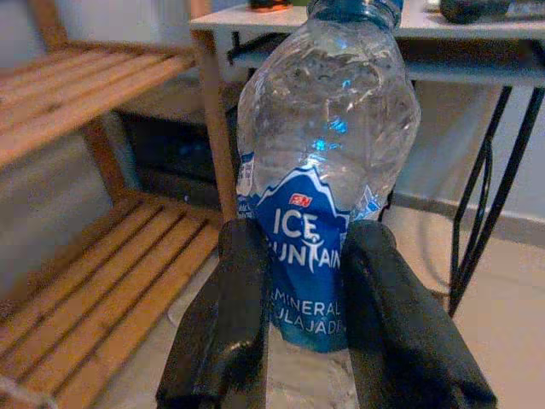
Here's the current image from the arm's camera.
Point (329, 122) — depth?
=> Around 8.6 centimetres.
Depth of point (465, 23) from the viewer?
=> Around 49.0 centimetres.
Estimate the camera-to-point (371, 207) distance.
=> Around 9.3 centimetres.
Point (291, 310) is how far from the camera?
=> Around 8.2 centimetres.
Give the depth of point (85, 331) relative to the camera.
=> Around 76.0 centimetres.
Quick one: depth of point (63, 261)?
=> Around 89.9 centimetres.
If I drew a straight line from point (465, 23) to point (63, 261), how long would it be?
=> Around 100.5 centimetres.
